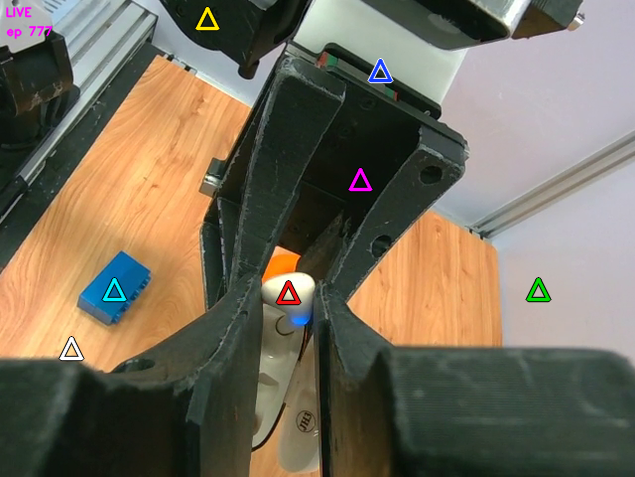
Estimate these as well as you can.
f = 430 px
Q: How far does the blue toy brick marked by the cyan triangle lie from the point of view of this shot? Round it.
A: Approximately 43 centimetres.
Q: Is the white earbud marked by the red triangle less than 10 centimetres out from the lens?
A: No.
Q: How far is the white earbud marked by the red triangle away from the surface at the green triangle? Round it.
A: Approximately 72 centimetres.
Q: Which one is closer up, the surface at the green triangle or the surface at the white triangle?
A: The surface at the white triangle.
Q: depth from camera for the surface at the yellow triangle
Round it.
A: Approximately 22 centimetres.
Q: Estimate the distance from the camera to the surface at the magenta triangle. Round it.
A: Approximately 17 centimetres.
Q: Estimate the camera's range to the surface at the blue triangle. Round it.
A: Approximately 15 centimetres.
